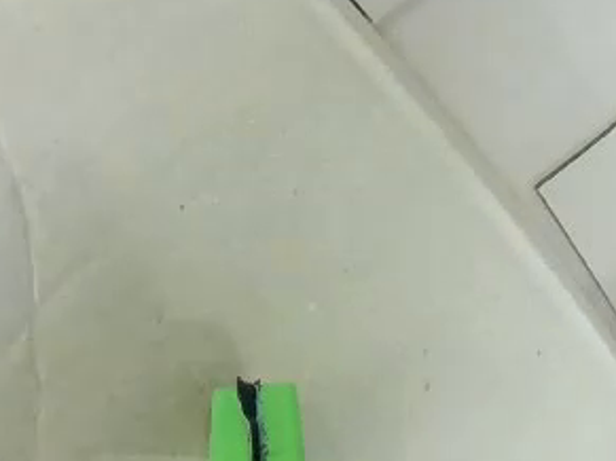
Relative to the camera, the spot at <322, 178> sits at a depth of 18.5 centimeters.
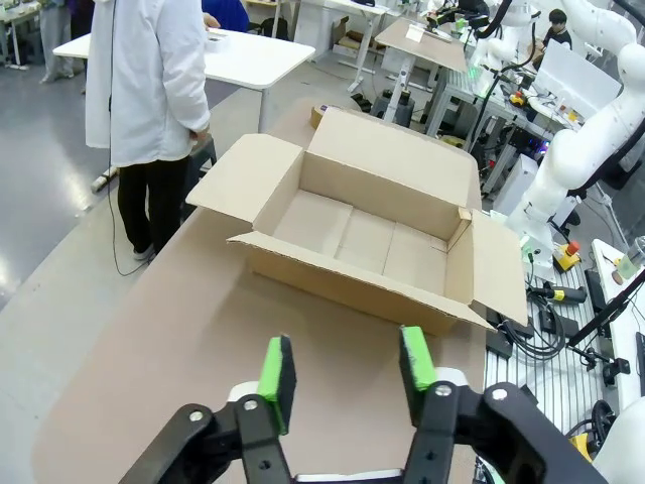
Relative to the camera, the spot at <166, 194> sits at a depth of 127.4 centimeters.
